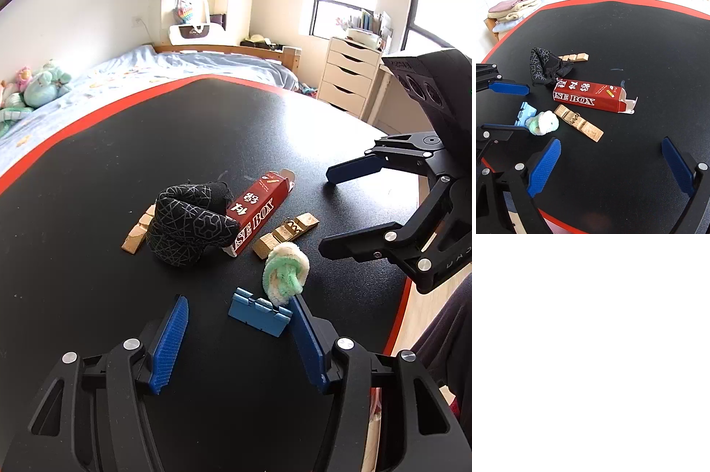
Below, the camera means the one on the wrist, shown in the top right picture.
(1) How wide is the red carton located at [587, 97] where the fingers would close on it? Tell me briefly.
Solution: Approximately 1.0 inches.
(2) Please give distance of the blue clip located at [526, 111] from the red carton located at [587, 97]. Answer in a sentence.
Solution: It's about 2.9 inches.
